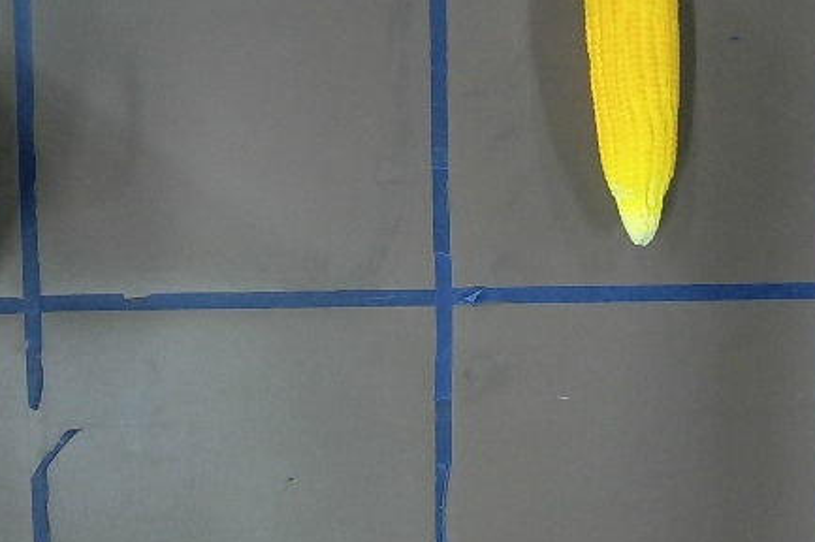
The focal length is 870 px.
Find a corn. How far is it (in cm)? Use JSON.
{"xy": [629, 63], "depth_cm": 47.4}
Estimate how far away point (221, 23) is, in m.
0.510
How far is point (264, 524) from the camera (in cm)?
53.2
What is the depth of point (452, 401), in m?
0.529
